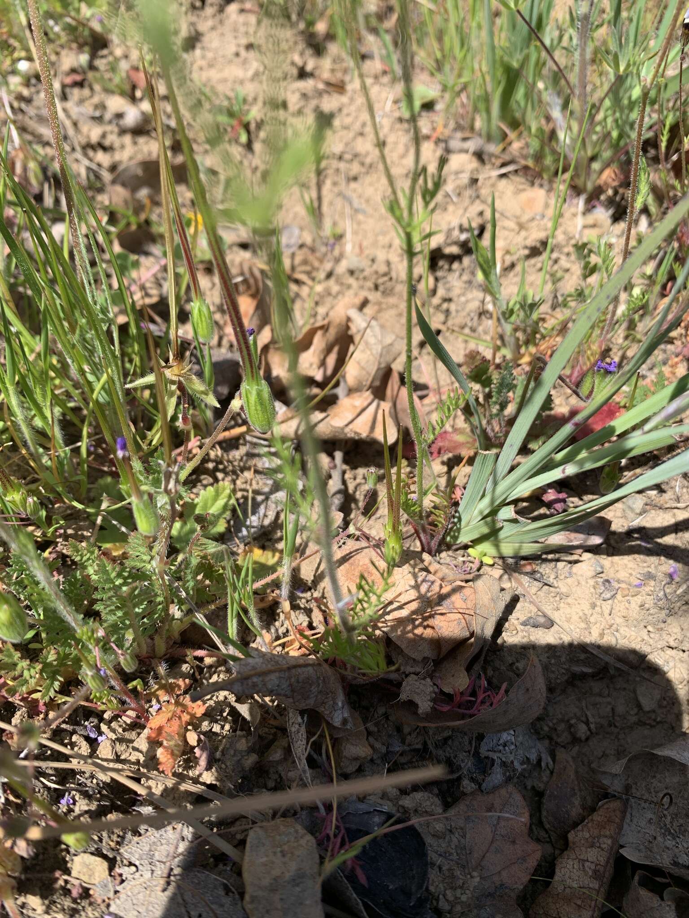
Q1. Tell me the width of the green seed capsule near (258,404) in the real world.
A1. Approx. 0.6 centimeters.

